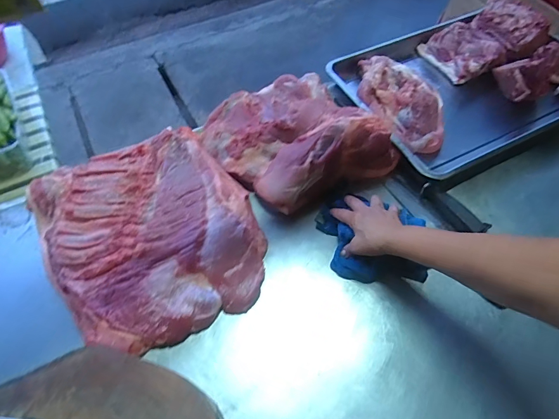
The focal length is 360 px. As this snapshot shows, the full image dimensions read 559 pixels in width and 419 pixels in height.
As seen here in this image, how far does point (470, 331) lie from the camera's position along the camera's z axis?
0.566m

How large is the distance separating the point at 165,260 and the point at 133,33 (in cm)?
236.3

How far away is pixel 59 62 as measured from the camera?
2.130 metres

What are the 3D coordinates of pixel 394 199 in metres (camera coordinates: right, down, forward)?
(0.220, -0.020, 0.682)

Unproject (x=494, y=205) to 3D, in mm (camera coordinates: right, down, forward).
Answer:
(408, -8, 678)

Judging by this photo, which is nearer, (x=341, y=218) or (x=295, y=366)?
(x=295, y=366)

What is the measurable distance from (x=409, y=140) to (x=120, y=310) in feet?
2.015

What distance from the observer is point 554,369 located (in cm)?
52.6

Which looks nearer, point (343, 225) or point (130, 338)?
point (130, 338)

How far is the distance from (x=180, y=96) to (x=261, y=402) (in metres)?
1.781

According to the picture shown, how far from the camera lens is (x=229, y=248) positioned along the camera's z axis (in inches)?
22.88

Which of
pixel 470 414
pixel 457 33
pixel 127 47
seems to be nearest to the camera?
pixel 470 414

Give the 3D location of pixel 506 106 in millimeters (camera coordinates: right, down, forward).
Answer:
(516, -234, 813)

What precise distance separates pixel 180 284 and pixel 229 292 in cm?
7.9

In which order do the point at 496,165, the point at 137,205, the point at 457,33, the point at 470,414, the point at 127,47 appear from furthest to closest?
the point at 127,47 → the point at 457,33 → the point at 496,165 → the point at 137,205 → the point at 470,414

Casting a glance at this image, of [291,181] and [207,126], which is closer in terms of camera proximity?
[291,181]

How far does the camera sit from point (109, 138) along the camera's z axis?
184.6 centimetres

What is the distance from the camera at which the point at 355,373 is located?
1.752 ft

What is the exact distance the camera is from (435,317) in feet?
1.895

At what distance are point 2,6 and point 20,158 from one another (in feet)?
1.719

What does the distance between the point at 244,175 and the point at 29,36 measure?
2.852 ft

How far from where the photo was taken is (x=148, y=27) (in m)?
2.458

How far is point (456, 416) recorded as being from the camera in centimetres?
51.0
